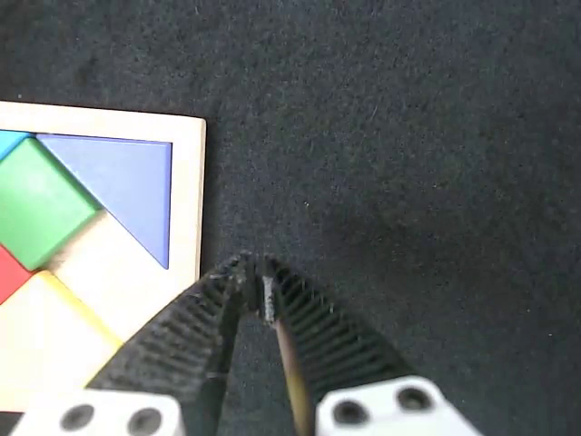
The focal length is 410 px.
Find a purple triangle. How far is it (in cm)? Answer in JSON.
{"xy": [128, 178], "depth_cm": 14.8}
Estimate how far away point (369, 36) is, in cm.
15.2
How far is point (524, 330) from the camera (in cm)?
17.2
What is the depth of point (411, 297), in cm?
16.8
